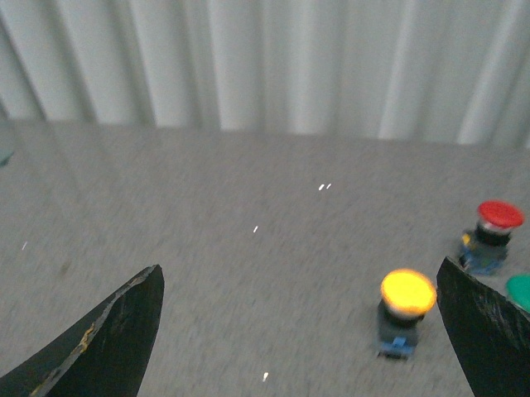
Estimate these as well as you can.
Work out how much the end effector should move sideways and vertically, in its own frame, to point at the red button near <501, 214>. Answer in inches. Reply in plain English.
In the gripper frame, pointing the fingers straight at the red button near <501, 214> calls for a shift of 8.2 inches right and 3.7 inches down.
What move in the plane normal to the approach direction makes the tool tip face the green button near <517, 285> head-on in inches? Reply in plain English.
The gripper is lined up with the green button near <517, 285> once it moves 6.9 inches right and 4.2 inches down.
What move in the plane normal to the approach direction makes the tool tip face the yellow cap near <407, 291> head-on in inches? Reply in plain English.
The gripper is lined up with the yellow cap near <407, 291> once it moves 3.8 inches right and 4.3 inches down.
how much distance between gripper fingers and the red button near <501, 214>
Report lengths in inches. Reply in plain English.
The red button near <501, 214> is located 11.4 inches from the end effector's fingertips.
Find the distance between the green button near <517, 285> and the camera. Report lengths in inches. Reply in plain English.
Judging by eye, the green button near <517, 285> is 9.5 inches from the camera.
